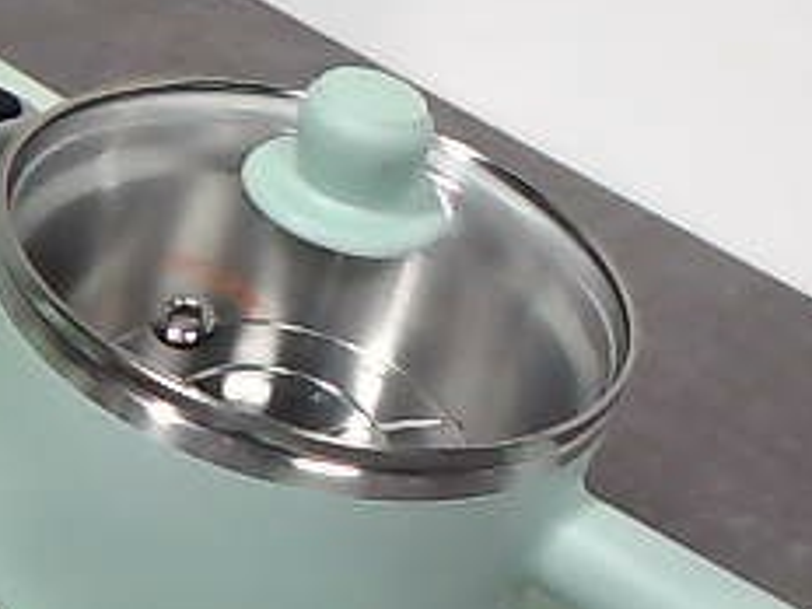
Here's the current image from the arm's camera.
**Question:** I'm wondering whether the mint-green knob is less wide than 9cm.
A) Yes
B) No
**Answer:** A

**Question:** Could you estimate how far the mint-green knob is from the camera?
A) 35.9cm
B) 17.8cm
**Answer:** A

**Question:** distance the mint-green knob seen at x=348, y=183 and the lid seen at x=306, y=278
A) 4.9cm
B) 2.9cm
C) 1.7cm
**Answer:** A

